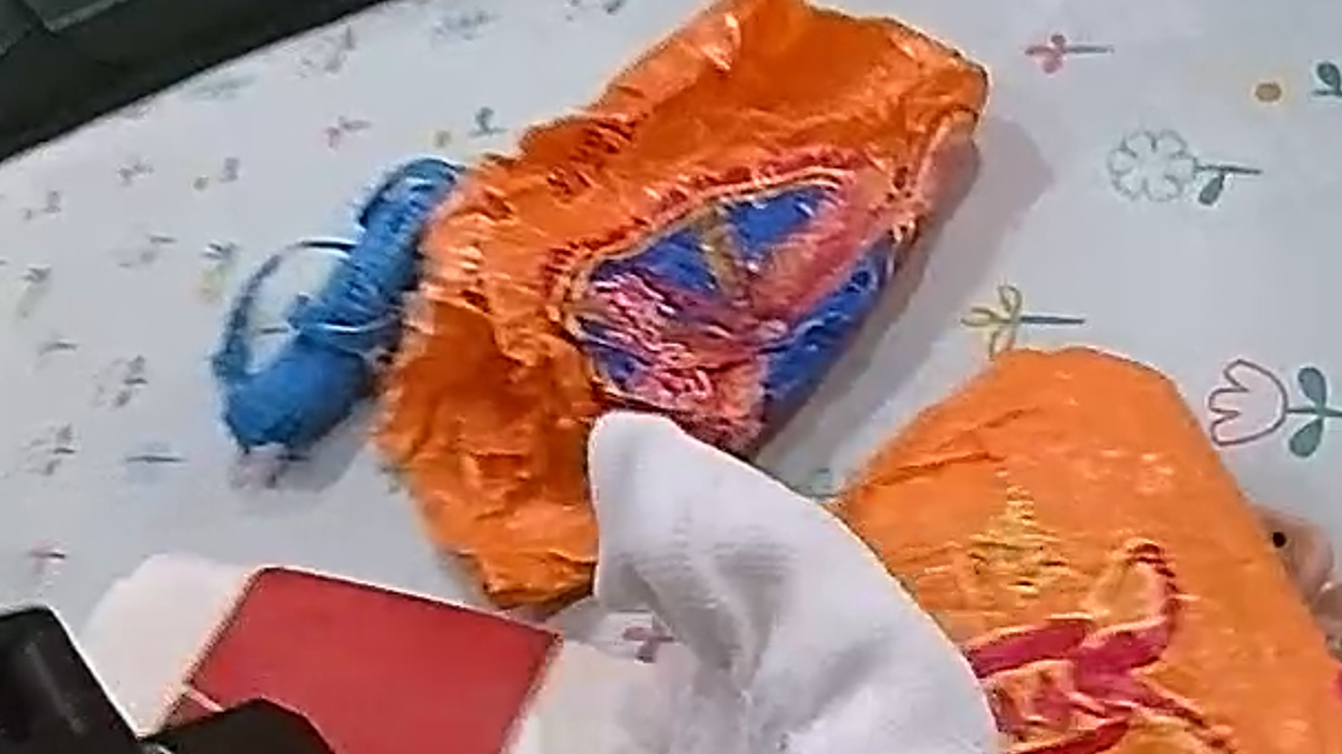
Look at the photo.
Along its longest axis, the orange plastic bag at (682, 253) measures 133 mm.
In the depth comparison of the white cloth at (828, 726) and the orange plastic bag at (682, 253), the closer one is the white cloth.
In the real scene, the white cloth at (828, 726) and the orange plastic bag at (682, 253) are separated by 143 mm, point to point.
